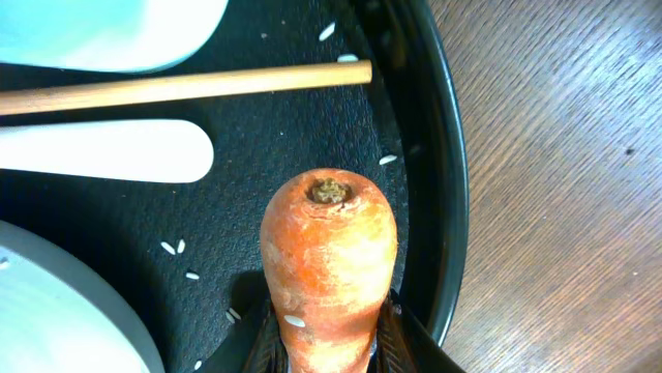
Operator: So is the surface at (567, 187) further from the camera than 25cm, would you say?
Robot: No
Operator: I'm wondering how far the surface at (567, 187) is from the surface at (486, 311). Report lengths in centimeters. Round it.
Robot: Around 6cm
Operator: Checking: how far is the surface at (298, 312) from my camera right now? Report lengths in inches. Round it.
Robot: Around 3in
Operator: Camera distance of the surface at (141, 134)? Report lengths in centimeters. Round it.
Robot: Around 12cm
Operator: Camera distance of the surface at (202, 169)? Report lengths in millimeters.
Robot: Around 124mm
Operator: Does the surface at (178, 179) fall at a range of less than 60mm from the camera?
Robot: No
